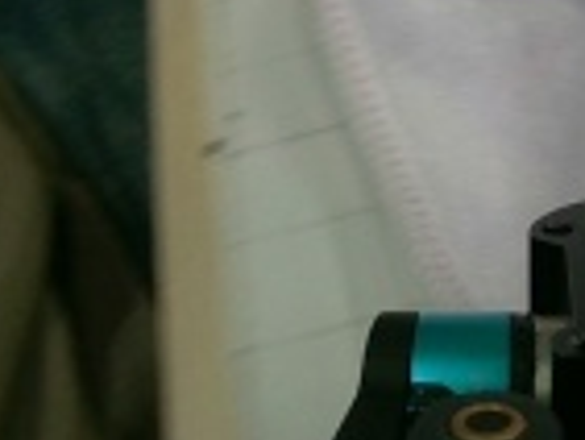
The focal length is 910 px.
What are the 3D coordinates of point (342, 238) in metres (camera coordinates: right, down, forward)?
(0.009, 0.003, 0.150)

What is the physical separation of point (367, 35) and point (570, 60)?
0.127ft

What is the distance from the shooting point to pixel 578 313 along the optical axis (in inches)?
3.28

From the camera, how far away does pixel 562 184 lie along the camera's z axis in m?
0.143

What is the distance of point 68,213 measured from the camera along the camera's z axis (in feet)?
0.946

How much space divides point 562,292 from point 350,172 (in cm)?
6.3

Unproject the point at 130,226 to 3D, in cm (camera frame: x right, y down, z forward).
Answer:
(-4.8, 0.2, 30.2)

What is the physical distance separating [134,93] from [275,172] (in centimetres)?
16.7

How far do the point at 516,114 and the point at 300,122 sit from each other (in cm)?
3.9

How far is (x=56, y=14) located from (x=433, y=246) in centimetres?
23.9

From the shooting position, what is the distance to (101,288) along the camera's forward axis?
277mm

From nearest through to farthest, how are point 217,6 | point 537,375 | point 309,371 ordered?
point 537,375 < point 309,371 < point 217,6

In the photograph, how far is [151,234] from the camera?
30.0cm

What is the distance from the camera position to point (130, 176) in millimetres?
307

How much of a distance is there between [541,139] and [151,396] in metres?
0.146

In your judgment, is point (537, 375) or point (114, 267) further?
point (114, 267)

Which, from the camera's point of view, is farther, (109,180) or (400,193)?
(109,180)

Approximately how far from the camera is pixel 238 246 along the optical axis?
6.14 inches

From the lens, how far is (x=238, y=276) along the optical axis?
0.502 feet

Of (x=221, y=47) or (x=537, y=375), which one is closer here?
(x=537, y=375)

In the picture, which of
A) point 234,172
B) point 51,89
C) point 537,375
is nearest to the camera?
point 537,375

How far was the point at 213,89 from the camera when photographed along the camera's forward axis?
177mm

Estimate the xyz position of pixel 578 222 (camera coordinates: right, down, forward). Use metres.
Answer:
(0.034, 0.000, 0.105)
